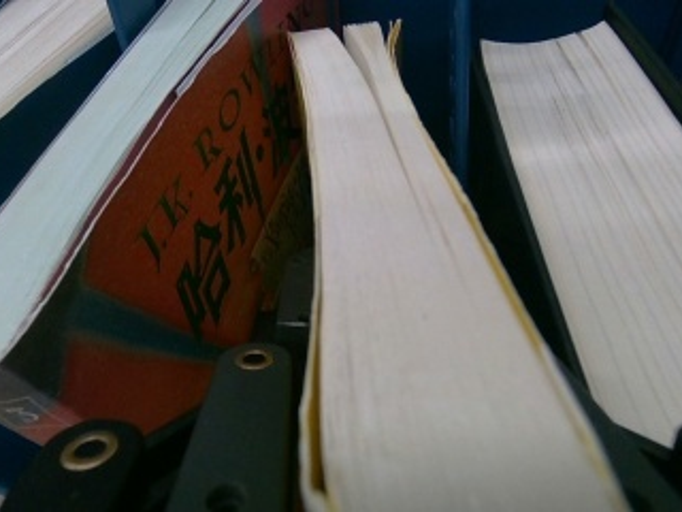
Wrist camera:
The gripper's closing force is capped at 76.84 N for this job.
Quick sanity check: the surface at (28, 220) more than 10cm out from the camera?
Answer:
no
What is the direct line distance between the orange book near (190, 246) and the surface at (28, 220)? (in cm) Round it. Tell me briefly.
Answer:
Roughly 3cm in a straight line.
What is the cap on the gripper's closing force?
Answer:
The closing force is capped at 76.84 N.
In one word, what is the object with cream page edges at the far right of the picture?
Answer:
Book
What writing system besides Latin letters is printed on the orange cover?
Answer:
It has large, dark Chinese characters on it.
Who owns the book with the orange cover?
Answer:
Can't tell from the photo.
